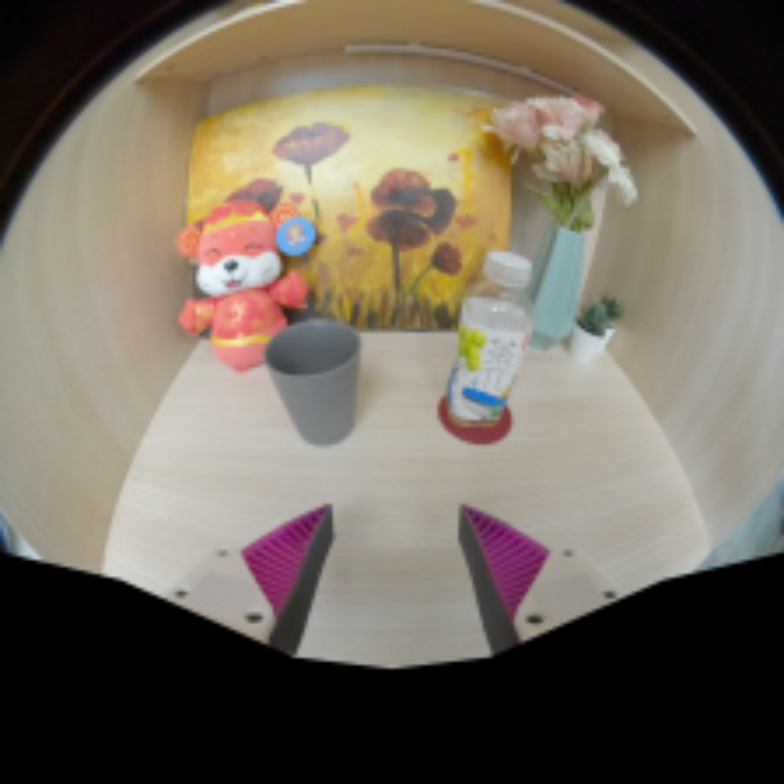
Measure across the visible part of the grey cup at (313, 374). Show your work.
True size ~ 12.1 cm
Endpoints: (313, 320), (313, 442)
Apparent size = 442 - 320 = 122 px
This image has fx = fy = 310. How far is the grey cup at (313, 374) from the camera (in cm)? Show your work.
Distance from the camera = focal length * true size / apparent size = 310 * 12.1 / 122 = 30.7 cm
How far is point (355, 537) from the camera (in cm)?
23.9
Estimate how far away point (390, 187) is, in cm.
35.2
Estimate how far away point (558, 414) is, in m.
0.35
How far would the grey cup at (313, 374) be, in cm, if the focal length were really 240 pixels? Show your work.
Distance from the camera = focal length * true size / apparent size = 240 * 12.1 / 122 = 23.8 cm
